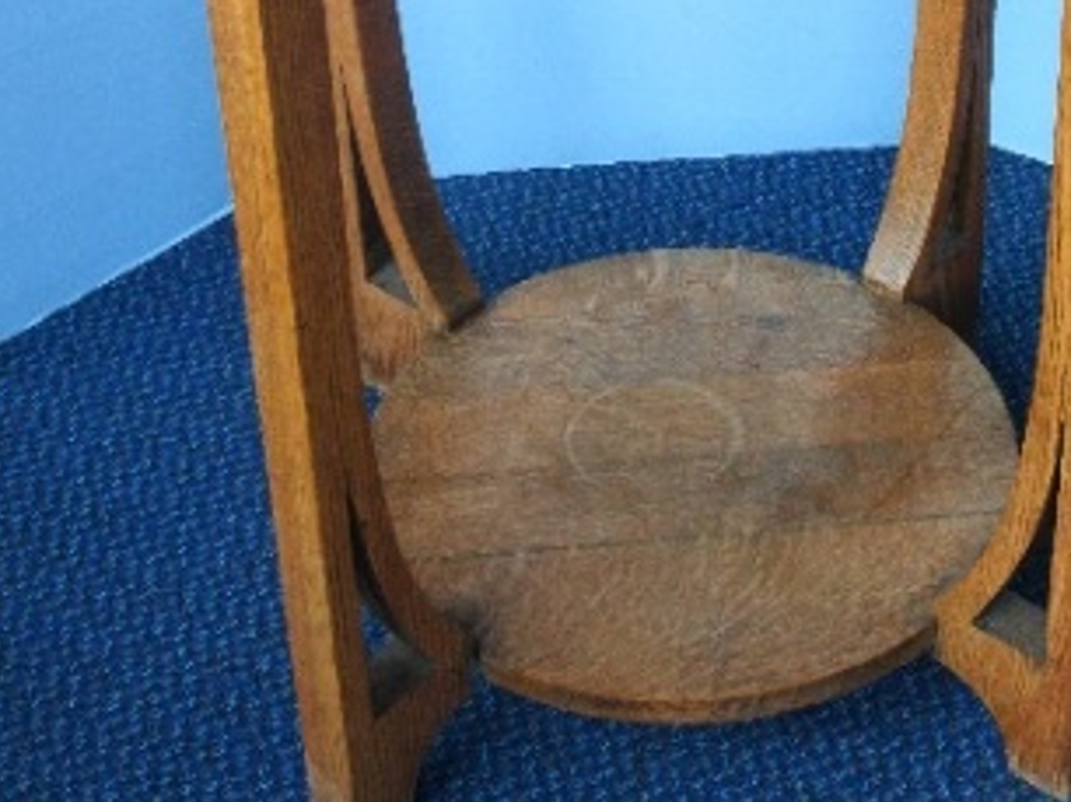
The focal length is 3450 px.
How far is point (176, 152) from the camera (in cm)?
251.5
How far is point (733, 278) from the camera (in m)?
2.368
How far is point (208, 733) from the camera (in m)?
2.075
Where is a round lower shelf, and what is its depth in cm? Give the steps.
Position in the image: (691, 485)
Edges: (390, 492), (1013, 471)
Apparent size = √((1013 − 390)² + (492 − 471)²) = 623 px
Physical size ≈ 39.1 cm
Depth = focal length × physical size ÷ apparent size = 3450 × 39.1 ÷ 623 = 216.5 cm
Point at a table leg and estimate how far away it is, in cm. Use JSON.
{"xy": [302, 295], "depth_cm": 176.8}
